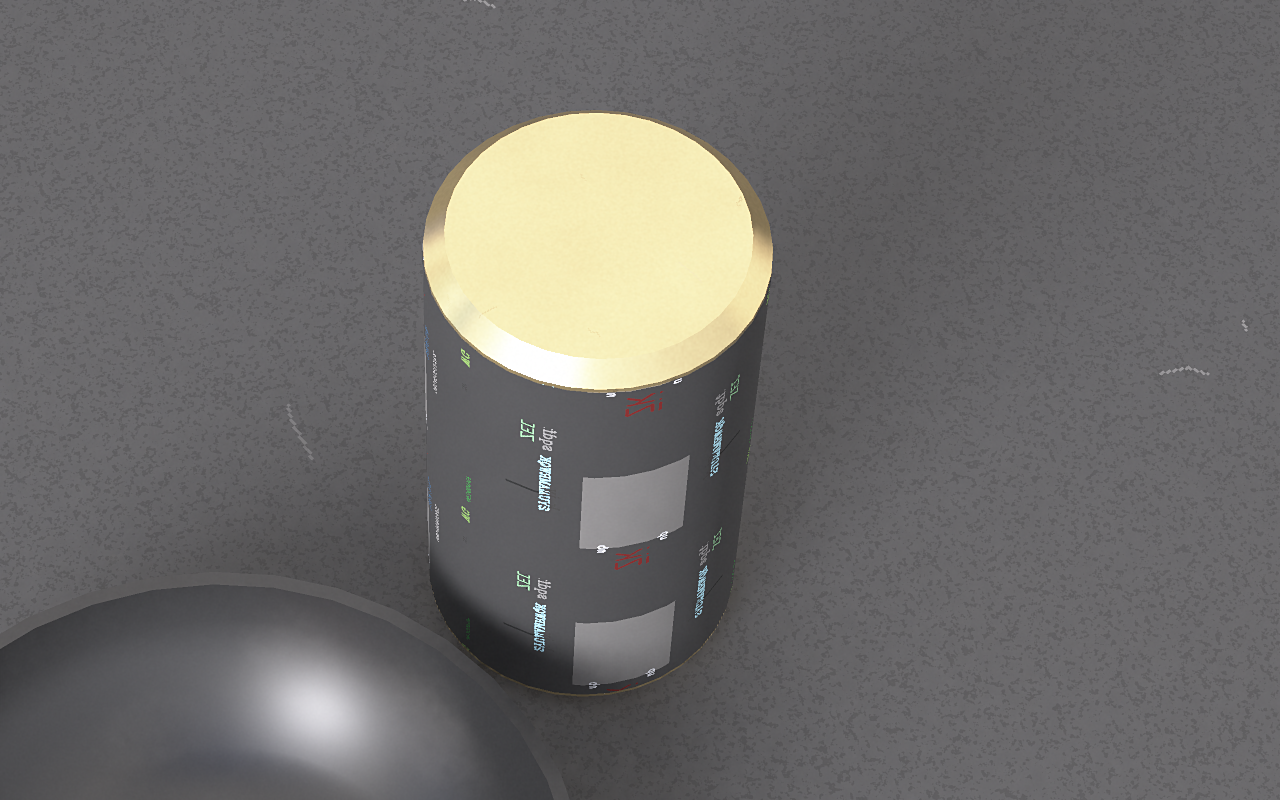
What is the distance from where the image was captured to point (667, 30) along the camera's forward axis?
2.654 ft

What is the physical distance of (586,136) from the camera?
632mm

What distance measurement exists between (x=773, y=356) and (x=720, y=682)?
3.41 inches

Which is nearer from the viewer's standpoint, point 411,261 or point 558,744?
point 558,744

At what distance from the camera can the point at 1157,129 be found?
798mm

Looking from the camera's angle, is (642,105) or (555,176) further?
(642,105)

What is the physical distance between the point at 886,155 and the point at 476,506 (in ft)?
0.600

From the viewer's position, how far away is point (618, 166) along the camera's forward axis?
0.629 meters

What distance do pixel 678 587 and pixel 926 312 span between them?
4.83 inches

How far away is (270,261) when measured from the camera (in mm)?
764

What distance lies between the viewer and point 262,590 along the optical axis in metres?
0.673

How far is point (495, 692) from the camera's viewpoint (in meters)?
0.661

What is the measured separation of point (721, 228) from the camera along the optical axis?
0.621 metres

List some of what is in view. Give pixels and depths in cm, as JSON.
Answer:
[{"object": "can", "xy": [590, 396], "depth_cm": 60.6}]

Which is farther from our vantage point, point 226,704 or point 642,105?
point 642,105

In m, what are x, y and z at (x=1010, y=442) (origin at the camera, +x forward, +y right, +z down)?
(0.744, 0.083, 0.010)

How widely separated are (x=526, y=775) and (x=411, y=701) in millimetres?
32

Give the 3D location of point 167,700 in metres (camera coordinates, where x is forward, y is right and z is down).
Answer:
(0.680, -0.097, 0.062)
